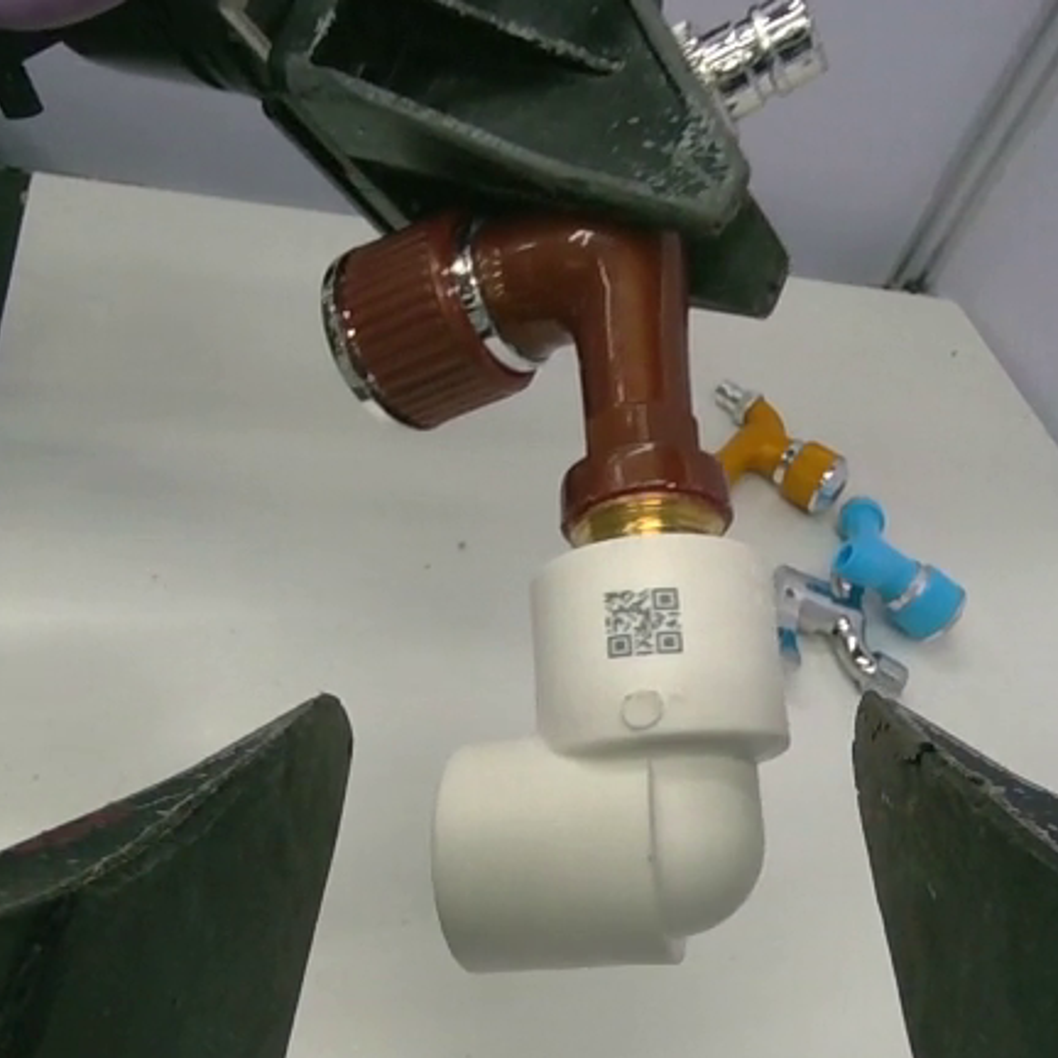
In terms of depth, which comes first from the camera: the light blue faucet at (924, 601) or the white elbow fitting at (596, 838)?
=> The white elbow fitting is closest.
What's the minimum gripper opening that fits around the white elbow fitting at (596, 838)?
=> 4.7 cm, roughly.
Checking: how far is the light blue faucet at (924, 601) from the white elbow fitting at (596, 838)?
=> Straight line: 42.8 cm.
